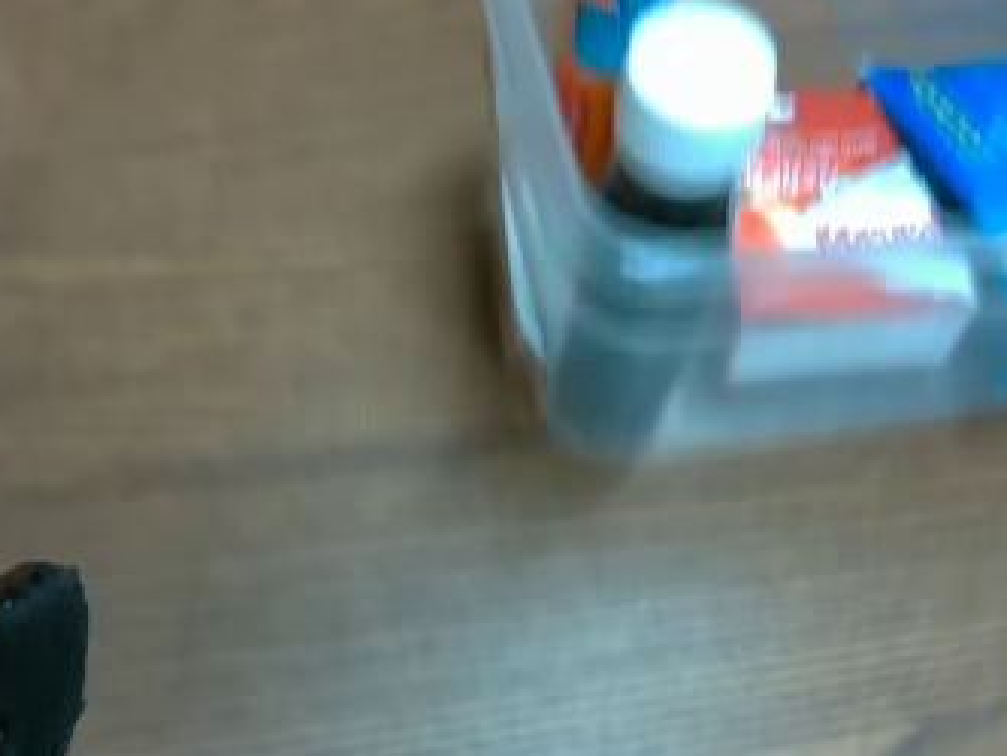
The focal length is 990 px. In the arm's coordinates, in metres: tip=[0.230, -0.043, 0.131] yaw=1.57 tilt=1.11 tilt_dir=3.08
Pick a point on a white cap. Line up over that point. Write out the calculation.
White cap: at (700, 77)
Spot straight below the gripper: below the picture
Offset right in the picture ≈ 0.031 m
Offset up in the picture ≈ 0.110 m
Picture right, in the arm's axes = (cos(yaw), sin(yaw)) = (cos(1.57), sin(1.57)) = (0.001, 1.000)
Picture up, in the arm's axes = (-sin(yaw), cos(yaw)) = (-1.000, 0.001)
Move = offset right * picture right + offset up * picture up = 0.031 * (0.001, 1.000) + 0.110 * (-1.000, 0.001) = (-0.110, 0.031) m
Goal = tip + move = (0.230, -0.043) + (-0.110, 0.031) = (0.120, -0.012) m
Distance to move = sqrt((-0.110)^2 + 0.031^2) = 0.114 m
Lined up to begin with (within 0.02 m)? 0.114 >= 0.02, so no
